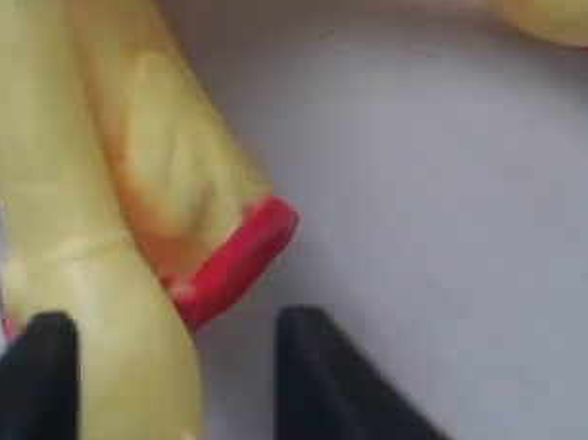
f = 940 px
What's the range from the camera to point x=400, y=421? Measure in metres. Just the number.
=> 0.093
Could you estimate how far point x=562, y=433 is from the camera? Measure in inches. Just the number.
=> 12.1
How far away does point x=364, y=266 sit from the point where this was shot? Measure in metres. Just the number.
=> 0.310
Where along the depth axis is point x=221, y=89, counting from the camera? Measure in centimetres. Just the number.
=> 31.9
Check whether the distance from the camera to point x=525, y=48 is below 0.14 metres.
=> no
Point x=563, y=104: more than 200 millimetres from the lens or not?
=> yes
